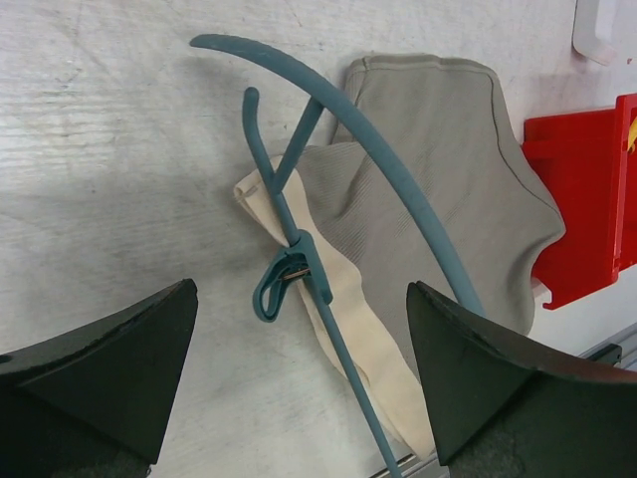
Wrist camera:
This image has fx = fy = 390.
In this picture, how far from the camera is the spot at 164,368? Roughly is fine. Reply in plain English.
Its depth is about 12 cm.

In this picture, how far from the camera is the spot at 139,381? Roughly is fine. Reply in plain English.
Roughly 10 cm.

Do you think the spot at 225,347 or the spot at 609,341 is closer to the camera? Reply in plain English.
I'd say the spot at 225,347.

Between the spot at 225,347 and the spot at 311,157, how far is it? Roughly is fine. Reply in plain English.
12 cm

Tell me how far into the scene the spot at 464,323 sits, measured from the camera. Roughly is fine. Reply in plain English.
The depth is 10 cm.

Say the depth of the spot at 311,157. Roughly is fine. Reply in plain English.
Around 23 cm.

